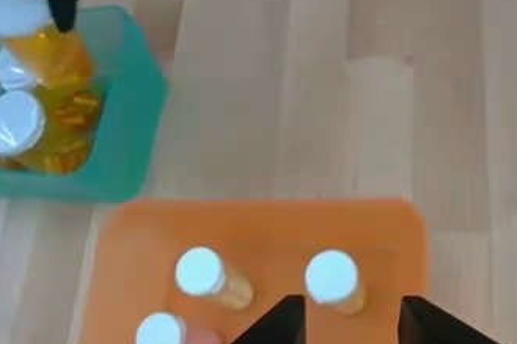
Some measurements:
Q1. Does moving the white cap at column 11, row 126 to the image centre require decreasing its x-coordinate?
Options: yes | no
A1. no

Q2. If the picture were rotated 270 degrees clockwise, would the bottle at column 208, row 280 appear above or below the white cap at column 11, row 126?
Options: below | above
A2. above

